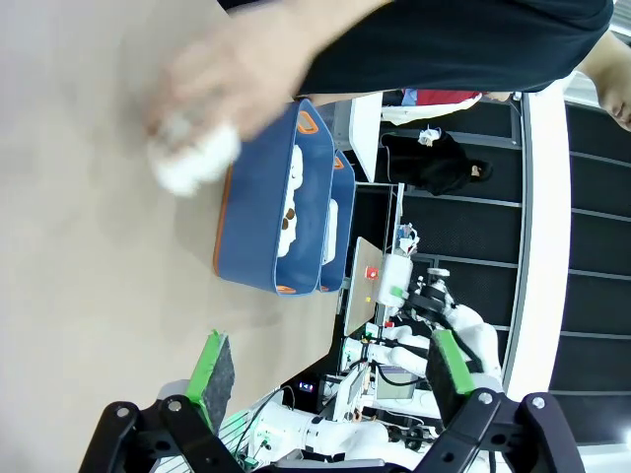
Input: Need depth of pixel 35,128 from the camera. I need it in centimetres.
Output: Roughly 20.2 centimetres from the viewpoint.
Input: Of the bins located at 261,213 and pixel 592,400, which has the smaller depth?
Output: It's the bins located at 261,213.
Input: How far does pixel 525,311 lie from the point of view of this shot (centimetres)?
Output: Its depth is about 365.8 centimetres.
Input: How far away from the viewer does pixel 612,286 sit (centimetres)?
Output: 325.1 centimetres from the camera.
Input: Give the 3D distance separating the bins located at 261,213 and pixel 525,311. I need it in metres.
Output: approx 4.190 metres
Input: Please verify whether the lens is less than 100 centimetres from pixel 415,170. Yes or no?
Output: no
